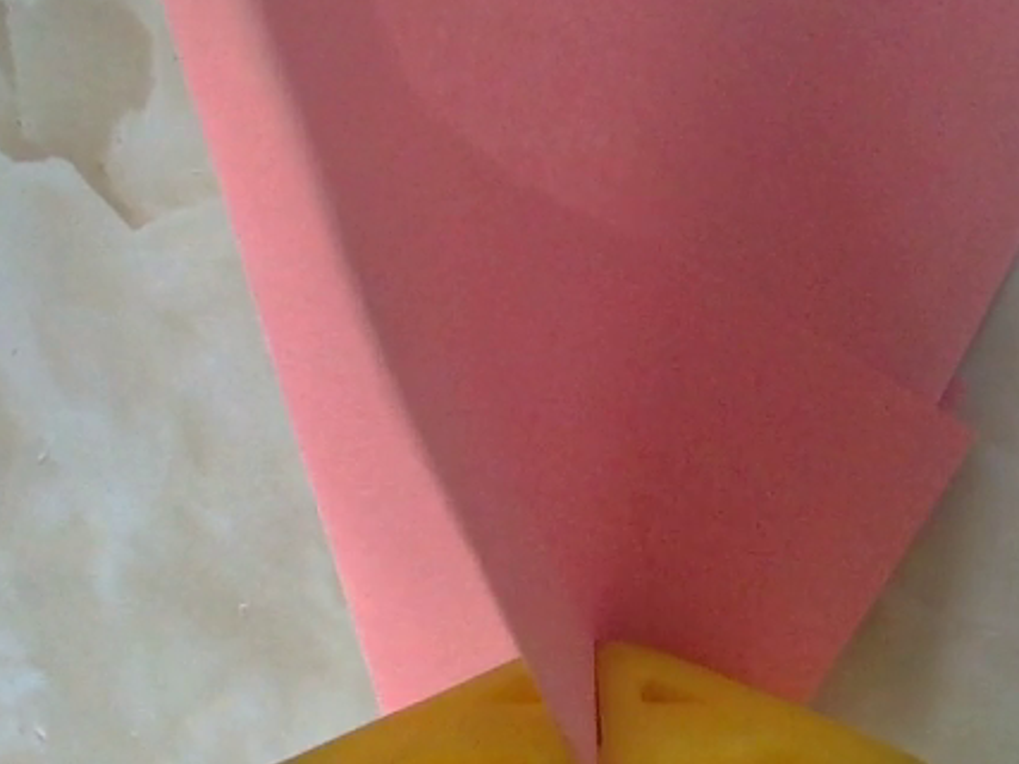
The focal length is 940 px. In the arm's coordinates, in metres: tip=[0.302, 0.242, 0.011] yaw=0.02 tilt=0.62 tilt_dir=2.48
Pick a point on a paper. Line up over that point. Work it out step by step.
Paper: pixel (671, 84)
Where the gripper would land: (601, 686)
Gap right in the picture: about 0.009 m
Gap up in the picture: about 0.059 m
Picture right, in the arm's axes = (cos(yaw), sin(yaw)) = (cos(0.02), sin(0.02)) = (1.000, 0.020)
Picture up, in the arm's axes = (-sin(yaw), cos(yaw)) = (-0.020, 1.000)
Move = gap right * picture right + gap up * picture up = 0.009 * (1.000, 0.020) + 0.059 * (-0.020, 1.000) = (0.008, 0.059) m
Target = tip + move = (0.302, 0.242) + (0.008, 0.059) = (0.310, 0.301) m
Distance to move = sqrt(0.008^2 + 0.059^2) = 0.060 m
Lined up already (within 0.02 m)? 0.060 >= 0.02, so no
